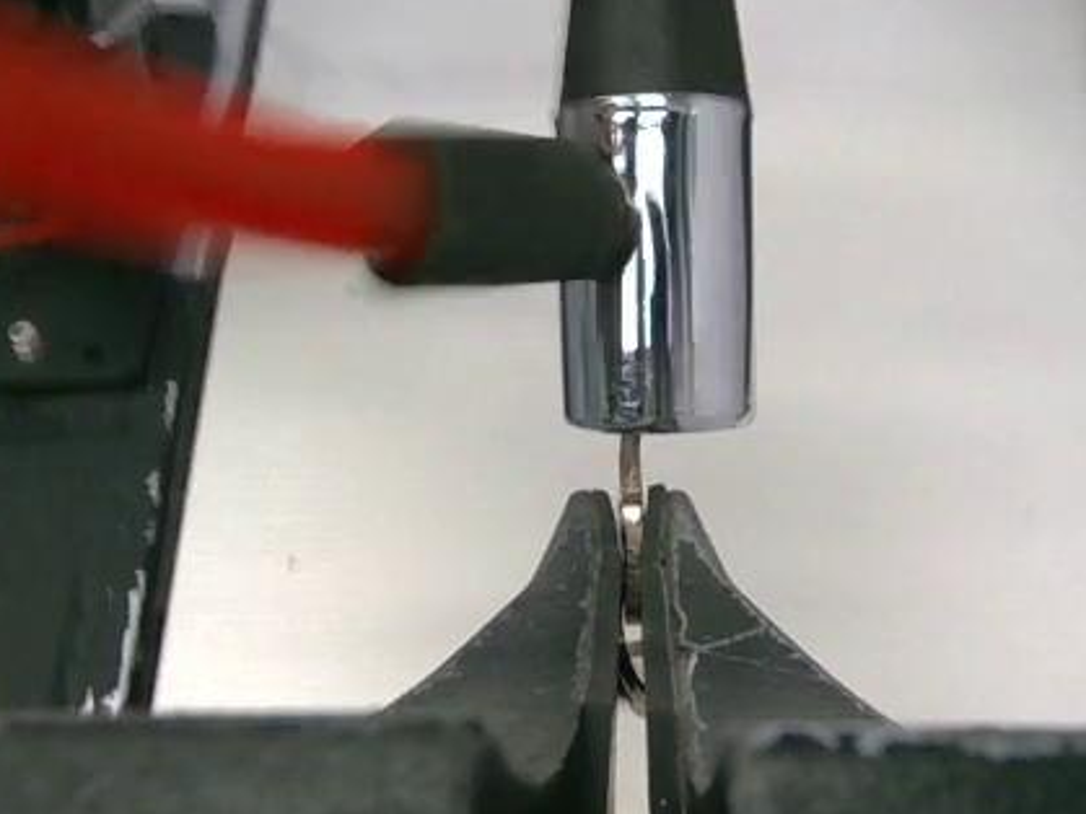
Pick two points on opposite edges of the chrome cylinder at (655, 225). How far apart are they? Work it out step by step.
Physical span ≈ 4.0 cm
Edge pixels: (654, 94), (658, 431)
Apparent span = √((658 − 654)² + (431 − 94)²) = 337 px
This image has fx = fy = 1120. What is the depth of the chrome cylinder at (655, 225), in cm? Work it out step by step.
Distance from the camera = focal length × physical span / apparent span = 1120 × 4.0 / 337 = 13.3 cm
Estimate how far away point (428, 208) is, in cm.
11.0
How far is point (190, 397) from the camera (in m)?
0.364
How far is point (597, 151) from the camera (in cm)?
13.1
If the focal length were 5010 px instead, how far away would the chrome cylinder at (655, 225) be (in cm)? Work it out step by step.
Distance from the camera = focal length × physical span / apparent span = 5010 × 4.0 / 337 = 59.5 cm
